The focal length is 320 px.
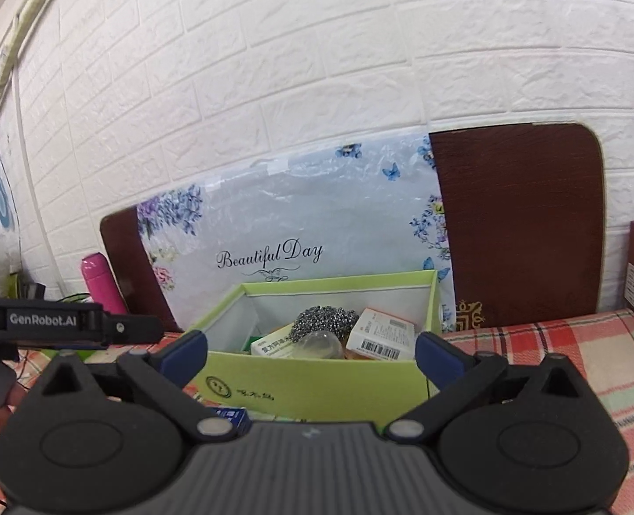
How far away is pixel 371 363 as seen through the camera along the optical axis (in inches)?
9.67

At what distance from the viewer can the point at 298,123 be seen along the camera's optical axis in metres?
0.392

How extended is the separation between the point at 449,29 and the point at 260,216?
0.340 m

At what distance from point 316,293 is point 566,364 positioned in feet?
1.210

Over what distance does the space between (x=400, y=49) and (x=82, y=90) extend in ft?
2.089

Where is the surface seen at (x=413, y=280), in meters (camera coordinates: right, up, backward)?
(0.114, -0.027, -0.374)

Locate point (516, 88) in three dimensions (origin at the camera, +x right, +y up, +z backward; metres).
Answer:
(0.230, 0.192, -0.286)

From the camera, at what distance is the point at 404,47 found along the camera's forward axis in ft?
1.028

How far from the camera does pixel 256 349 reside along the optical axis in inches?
13.96

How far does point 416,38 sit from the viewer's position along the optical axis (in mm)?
304

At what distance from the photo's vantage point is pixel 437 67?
31.1 centimetres

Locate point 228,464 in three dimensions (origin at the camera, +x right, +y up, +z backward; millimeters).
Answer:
(-15, -35, -46)

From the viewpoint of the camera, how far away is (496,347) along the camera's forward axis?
12.86 inches

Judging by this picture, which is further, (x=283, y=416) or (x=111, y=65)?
(x=111, y=65)

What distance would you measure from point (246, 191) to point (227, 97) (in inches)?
5.54

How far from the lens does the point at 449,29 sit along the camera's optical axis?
0.285m

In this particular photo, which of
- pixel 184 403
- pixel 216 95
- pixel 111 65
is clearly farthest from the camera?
pixel 111 65

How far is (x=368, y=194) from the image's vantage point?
371 millimetres

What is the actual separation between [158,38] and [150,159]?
0.700 feet

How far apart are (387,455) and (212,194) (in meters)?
0.444

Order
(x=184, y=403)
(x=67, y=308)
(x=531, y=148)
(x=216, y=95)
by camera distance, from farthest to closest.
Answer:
(x=216, y=95)
(x=531, y=148)
(x=67, y=308)
(x=184, y=403)

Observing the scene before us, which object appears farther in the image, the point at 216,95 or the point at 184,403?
the point at 216,95
